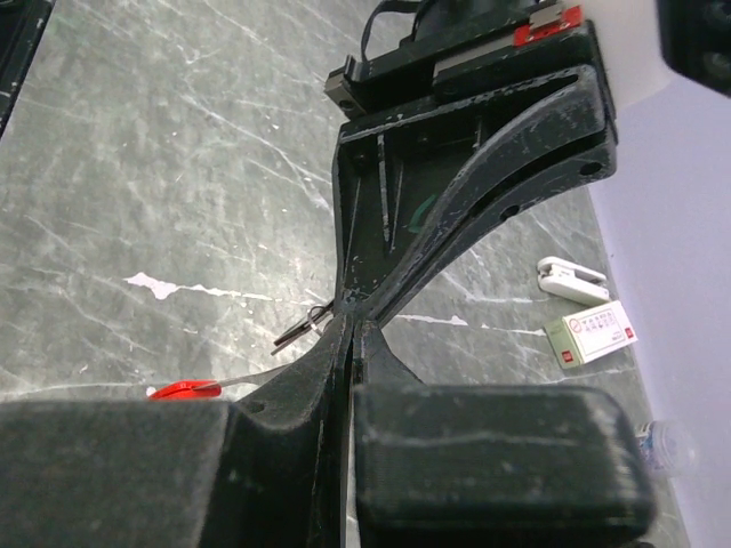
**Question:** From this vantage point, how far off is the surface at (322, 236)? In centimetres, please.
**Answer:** Approximately 44.2 centimetres

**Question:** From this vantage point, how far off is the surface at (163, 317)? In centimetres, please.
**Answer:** Approximately 34.4 centimetres

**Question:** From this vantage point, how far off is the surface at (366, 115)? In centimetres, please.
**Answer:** Approximately 18.2 centimetres

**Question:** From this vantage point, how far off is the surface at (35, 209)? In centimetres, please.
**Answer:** Approximately 33.3 centimetres

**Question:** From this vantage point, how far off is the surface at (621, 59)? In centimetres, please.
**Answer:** Approximately 14.5 centimetres

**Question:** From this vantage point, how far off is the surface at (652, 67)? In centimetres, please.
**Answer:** Approximately 14.5 centimetres

